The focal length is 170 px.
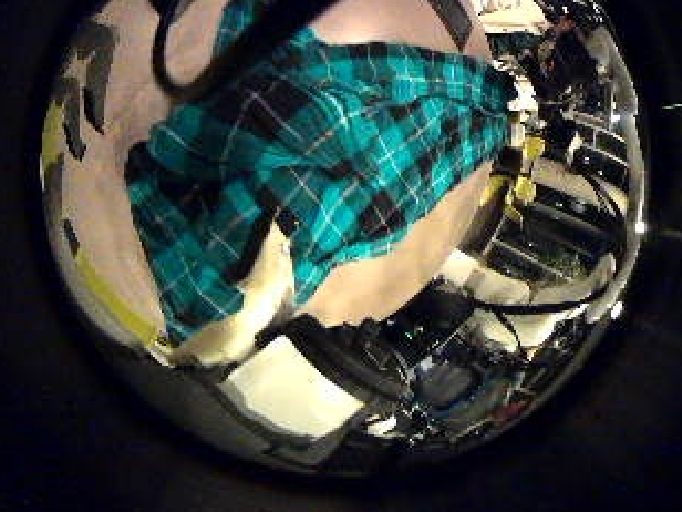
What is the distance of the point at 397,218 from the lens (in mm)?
157

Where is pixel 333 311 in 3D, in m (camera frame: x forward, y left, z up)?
(0.293, 0.013, -0.092)

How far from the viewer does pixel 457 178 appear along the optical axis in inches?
7.86

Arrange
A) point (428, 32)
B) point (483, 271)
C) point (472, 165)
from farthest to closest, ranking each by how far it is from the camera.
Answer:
point (483, 271)
point (472, 165)
point (428, 32)

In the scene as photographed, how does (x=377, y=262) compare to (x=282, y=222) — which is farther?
(x=377, y=262)

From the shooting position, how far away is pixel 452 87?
0.327 ft

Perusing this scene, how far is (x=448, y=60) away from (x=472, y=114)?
114 millimetres

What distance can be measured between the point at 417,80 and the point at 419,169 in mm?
92

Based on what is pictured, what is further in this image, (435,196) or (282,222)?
(435,196)

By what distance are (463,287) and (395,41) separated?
0.586 meters

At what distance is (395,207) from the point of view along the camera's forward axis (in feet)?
0.505

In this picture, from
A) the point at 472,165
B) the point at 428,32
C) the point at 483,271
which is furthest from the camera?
the point at 483,271

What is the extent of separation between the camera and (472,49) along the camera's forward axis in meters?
0.084

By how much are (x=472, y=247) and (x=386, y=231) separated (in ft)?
12.694

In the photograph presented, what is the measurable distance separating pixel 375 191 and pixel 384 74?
0.361ft

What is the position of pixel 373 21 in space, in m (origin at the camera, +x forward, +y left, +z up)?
(0.047, -0.033, 0.213)

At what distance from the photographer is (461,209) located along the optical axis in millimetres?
312

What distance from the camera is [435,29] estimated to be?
56 millimetres

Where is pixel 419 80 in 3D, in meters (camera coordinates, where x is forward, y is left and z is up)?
(0.088, -0.080, 0.155)

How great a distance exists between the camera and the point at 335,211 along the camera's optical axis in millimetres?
142

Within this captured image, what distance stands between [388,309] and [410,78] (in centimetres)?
41.8

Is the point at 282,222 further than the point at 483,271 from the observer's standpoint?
No

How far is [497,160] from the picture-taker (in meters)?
1.779
